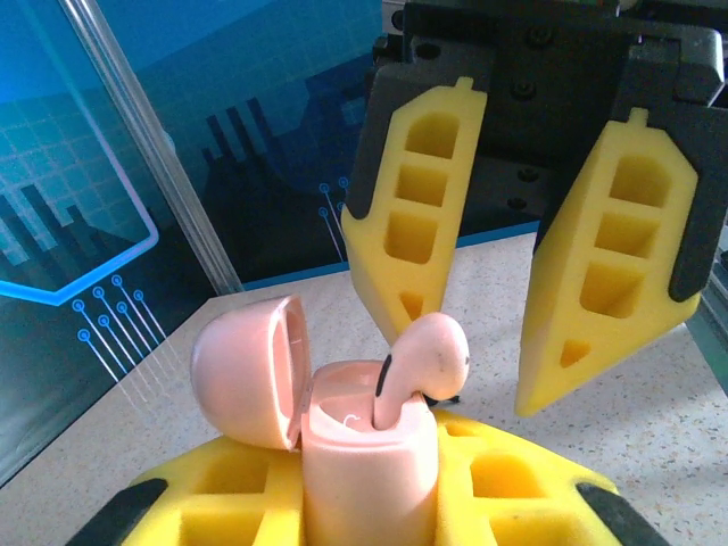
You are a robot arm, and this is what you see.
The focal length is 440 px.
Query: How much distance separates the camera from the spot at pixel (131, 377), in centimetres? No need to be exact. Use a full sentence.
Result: The camera sees the spot at pixel (131, 377) at a depth of 65 centimetres.
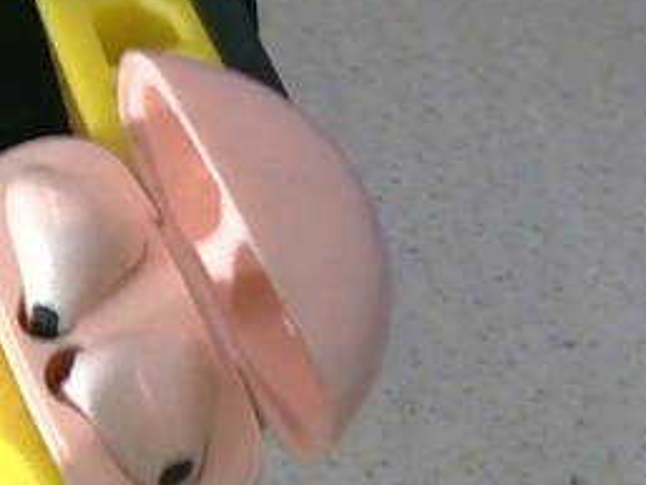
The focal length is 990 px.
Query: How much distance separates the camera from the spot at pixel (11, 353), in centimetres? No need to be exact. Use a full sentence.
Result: The camera sees the spot at pixel (11, 353) at a depth of 10 centimetres.
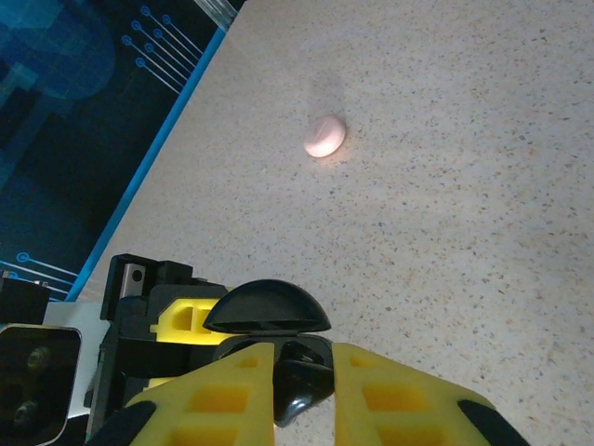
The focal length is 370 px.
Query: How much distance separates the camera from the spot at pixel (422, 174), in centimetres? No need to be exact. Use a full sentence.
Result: The camera sees the spot at pixel (422, 174) at a depth of 31 centimetres.
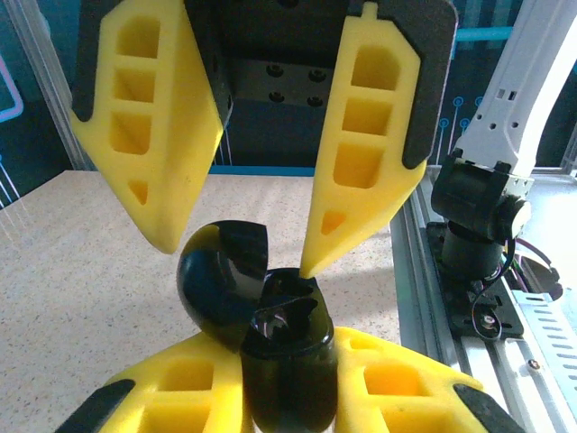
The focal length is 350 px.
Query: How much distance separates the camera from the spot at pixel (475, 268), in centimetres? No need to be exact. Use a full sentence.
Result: The camera sees the spot at pixel (475, 268) at a depth of 39 centimetres.
